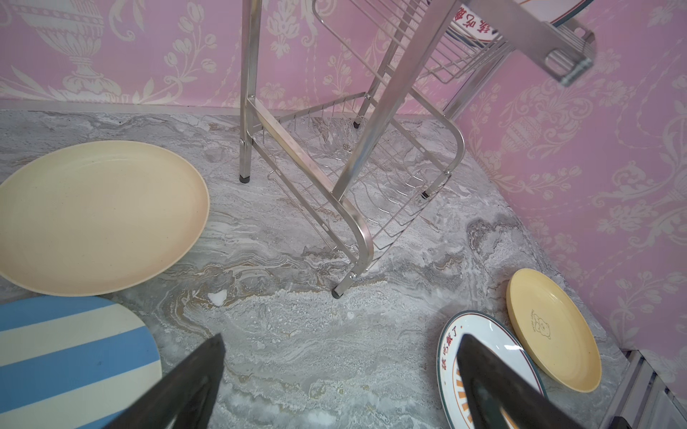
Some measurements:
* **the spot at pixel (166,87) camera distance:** 418 millimetres.
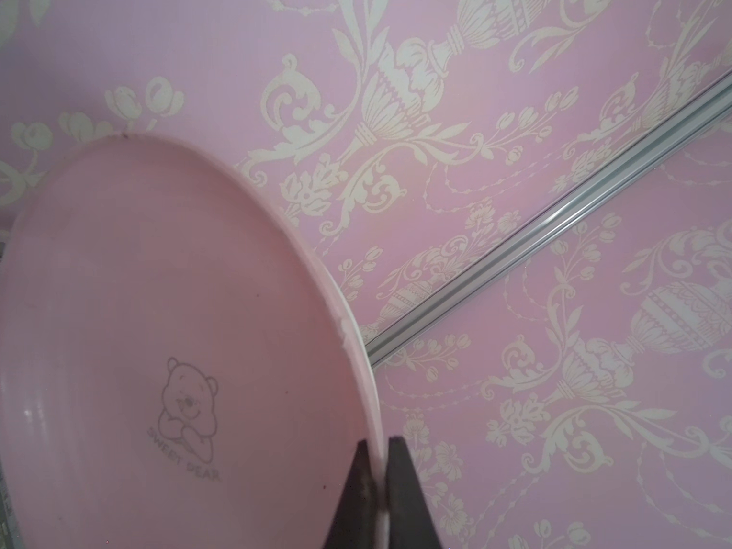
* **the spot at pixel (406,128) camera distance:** 308 millimetres.
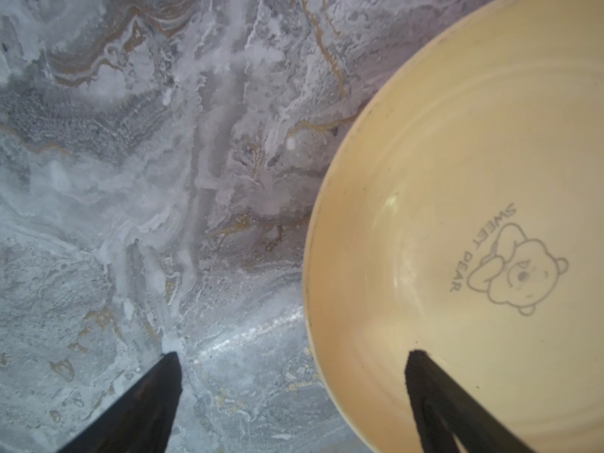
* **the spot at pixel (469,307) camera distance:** 128 millimetres.
